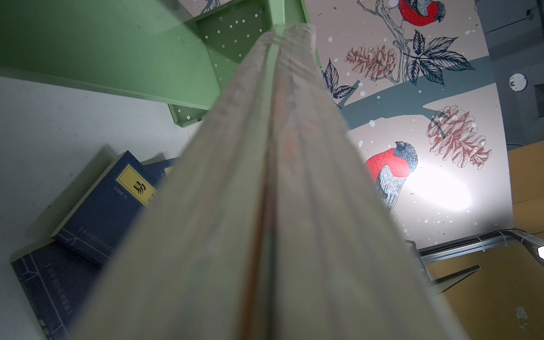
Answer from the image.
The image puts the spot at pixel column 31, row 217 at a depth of 199 mm.
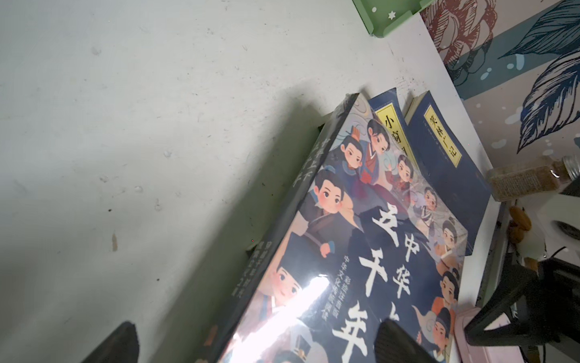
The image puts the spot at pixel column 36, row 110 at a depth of 121 mm.
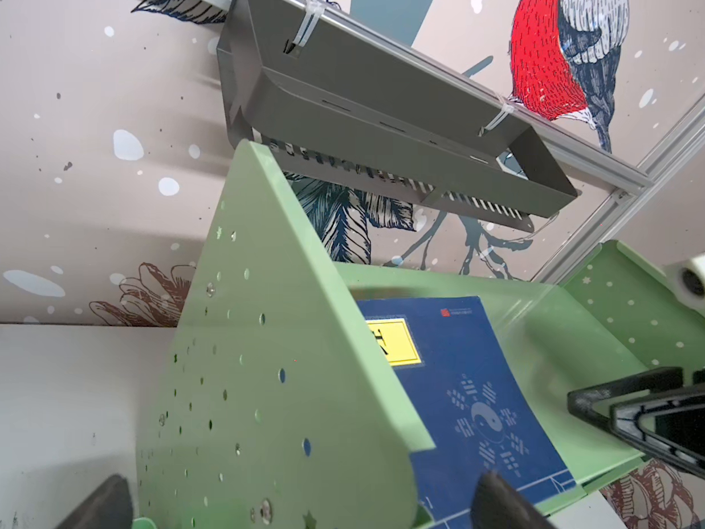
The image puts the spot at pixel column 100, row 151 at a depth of 369 mm.
